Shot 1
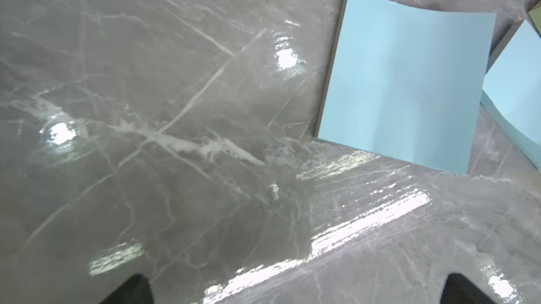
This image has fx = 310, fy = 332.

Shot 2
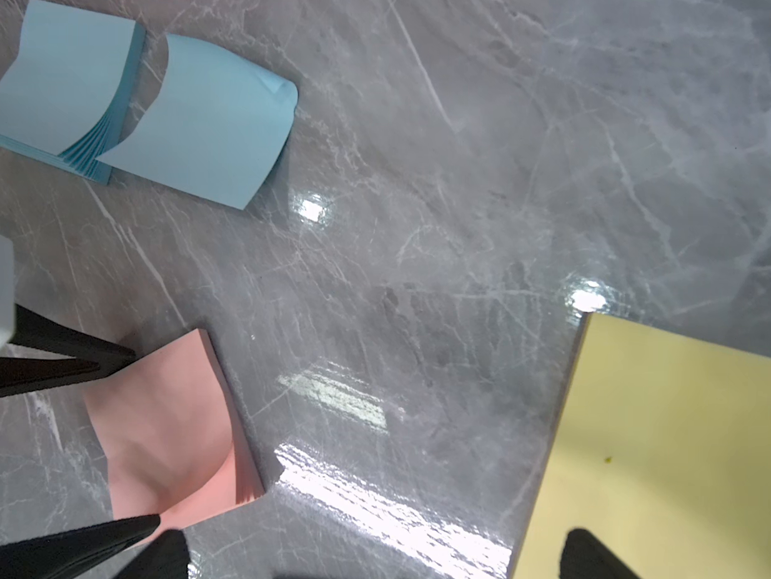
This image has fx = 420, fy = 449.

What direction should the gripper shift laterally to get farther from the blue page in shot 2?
right
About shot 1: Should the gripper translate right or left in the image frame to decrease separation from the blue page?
right
